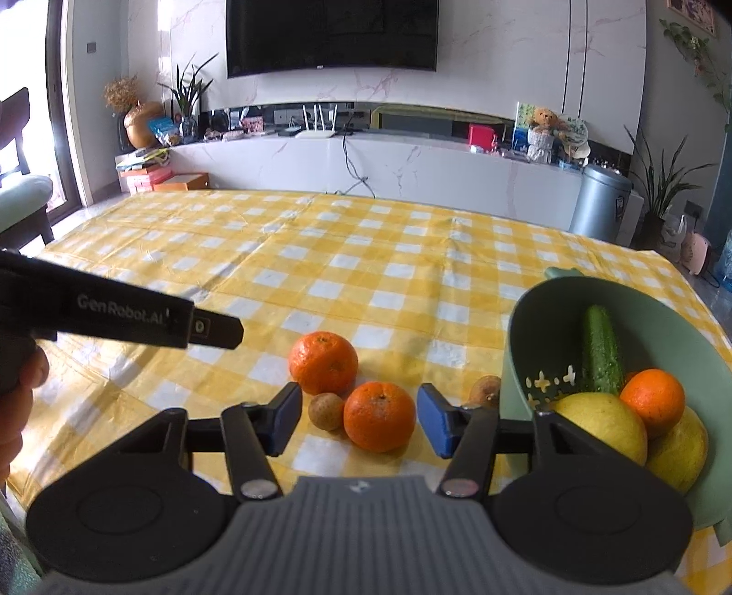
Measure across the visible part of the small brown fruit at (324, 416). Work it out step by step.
Actual span: about 2.4 cm
Endpoints: (324, 431), (326, 393)
Span in the image = sqrt((326 - 324)^2 + (431 - 393)^2) = 38 px
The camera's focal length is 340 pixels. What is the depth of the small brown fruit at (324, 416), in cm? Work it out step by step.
Distance = focal length * actual span / span in the image = 340 * 2.4 / 38 = 21.5 cm
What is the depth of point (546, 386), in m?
0.233
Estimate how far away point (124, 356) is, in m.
0.248
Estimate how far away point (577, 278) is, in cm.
21.1
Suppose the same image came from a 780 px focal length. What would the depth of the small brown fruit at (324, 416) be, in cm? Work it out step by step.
Distance = focal length * actual span / span in the image = 780 * 2.4 / 38 = 49.3 cm
